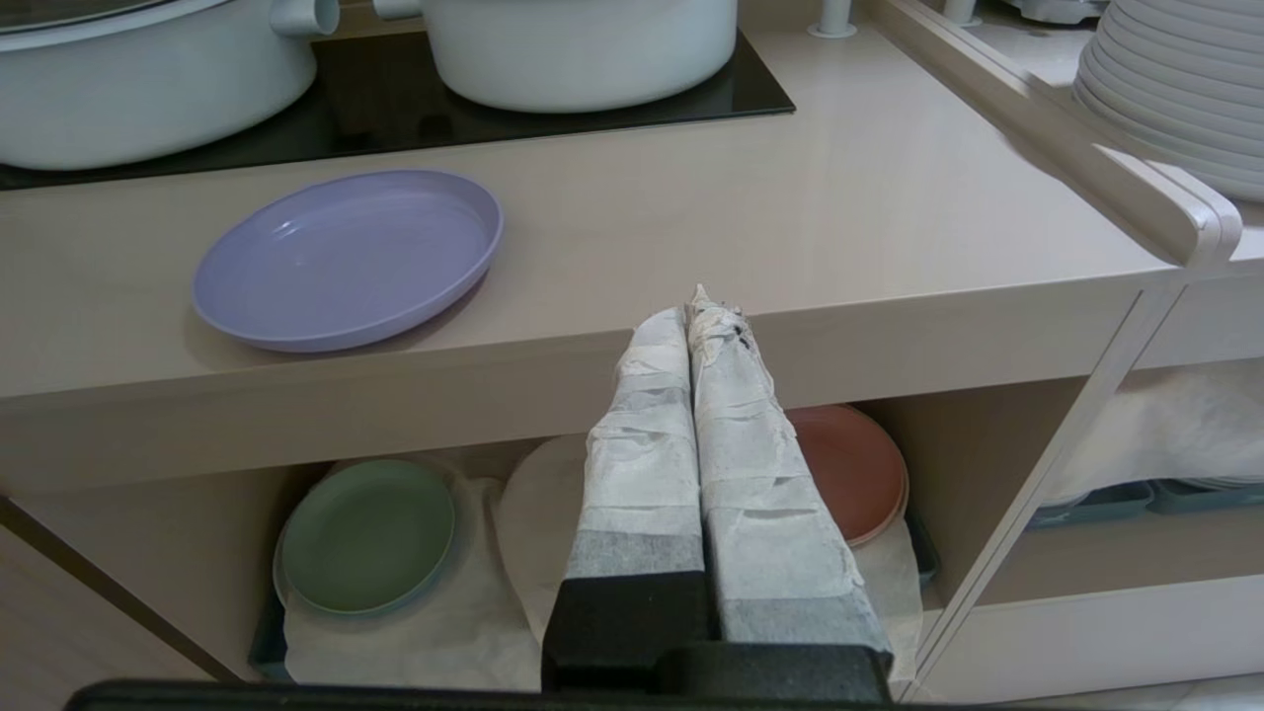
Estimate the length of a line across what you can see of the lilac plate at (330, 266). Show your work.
Physical span ≈ 19.2 cm
Edges: (193, 298), (502, 227)
Span in pixels = √((502 − 193)² + (298 − 227)²) = 317 px
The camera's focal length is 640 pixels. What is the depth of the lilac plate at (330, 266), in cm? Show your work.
Depth = focal length × physical span ÷ span in pixels = 640 × 19.2 ÷ 317 = 38.8 cm
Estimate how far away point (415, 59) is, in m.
0.697
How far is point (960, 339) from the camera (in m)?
0.408
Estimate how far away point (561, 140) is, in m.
0.548
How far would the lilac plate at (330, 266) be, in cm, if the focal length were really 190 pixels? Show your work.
Depth = focal length × physical span ÷ span in pixels = 190 × 19.2 ÷ 317 = 11.5 cm
